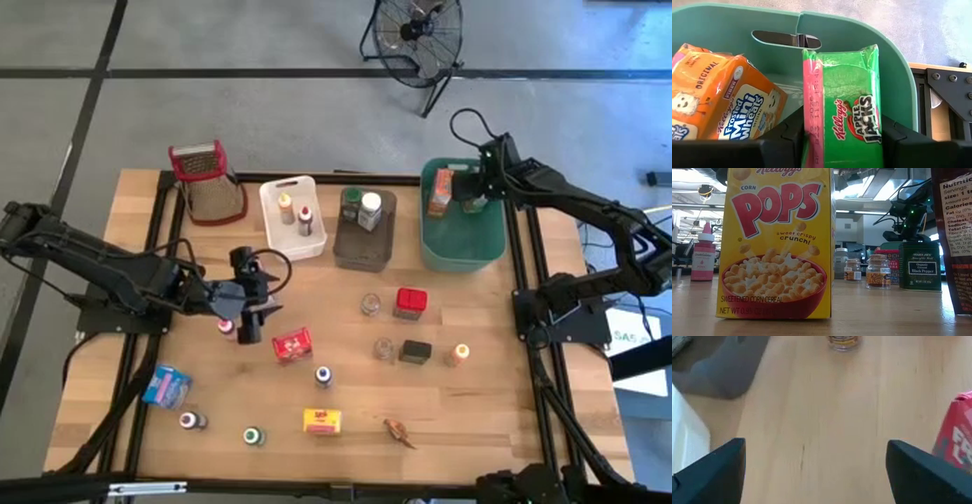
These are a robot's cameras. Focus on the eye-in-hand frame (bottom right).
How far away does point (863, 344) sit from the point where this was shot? About 335 mm.
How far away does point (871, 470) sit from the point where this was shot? About 277 mm.
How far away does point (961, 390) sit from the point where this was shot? About 293 mm.
